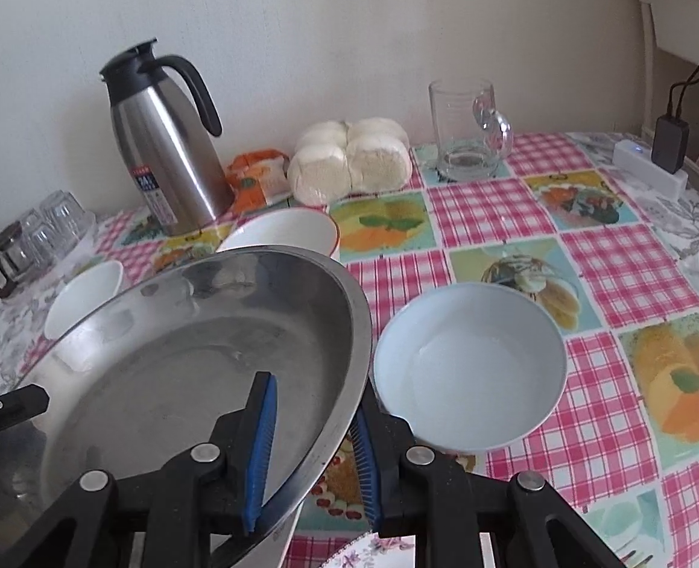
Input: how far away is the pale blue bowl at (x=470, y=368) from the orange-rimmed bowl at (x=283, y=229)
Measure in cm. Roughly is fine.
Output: 21
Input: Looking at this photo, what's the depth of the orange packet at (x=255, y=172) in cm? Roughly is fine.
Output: 47
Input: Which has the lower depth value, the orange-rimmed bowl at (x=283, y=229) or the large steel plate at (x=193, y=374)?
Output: large steel plate
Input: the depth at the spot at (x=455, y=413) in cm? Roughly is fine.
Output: 21
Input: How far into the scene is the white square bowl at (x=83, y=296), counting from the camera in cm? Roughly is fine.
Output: 36
